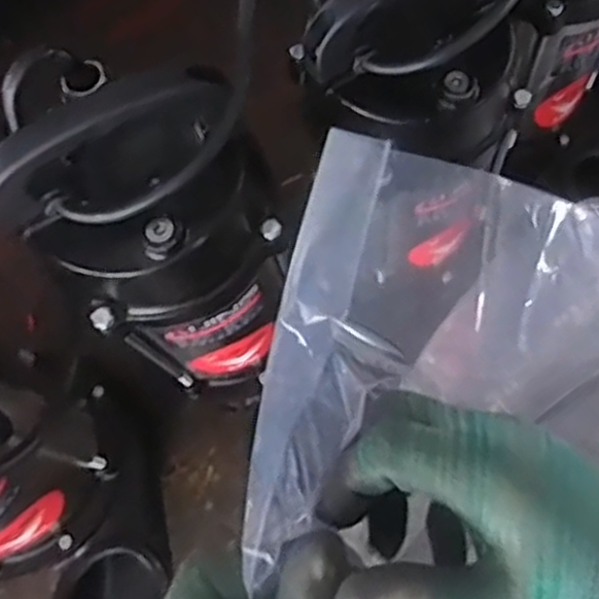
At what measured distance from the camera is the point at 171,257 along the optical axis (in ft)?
1.203

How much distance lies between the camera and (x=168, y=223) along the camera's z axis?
363 millimetres

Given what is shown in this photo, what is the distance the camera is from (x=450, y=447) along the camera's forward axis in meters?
0.309

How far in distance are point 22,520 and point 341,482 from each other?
26.9 cm

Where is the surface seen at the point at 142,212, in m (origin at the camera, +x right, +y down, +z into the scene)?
(-0.070, -0.042, 0.361)

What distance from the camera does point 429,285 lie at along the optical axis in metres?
0.608

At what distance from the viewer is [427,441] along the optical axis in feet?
1.023

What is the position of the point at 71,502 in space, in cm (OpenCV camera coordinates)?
(-15.1, 13.1, 58.6)

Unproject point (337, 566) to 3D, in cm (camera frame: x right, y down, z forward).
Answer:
(1.6, 9.5, 30.9)

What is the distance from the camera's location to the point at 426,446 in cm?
30.9

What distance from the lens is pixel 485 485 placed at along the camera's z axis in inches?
11.81

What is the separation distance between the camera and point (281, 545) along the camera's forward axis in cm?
31.9

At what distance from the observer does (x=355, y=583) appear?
0.982 feet

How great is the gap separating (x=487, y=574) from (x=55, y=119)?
9.99 inches
